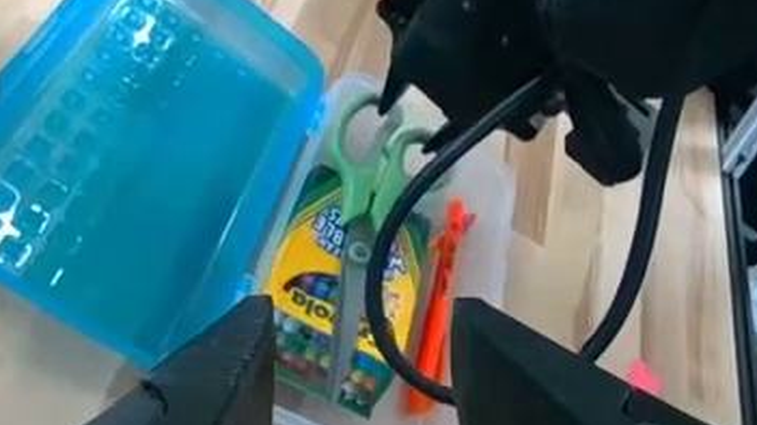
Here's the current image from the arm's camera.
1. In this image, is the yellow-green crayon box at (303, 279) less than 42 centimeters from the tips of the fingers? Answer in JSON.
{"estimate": true}
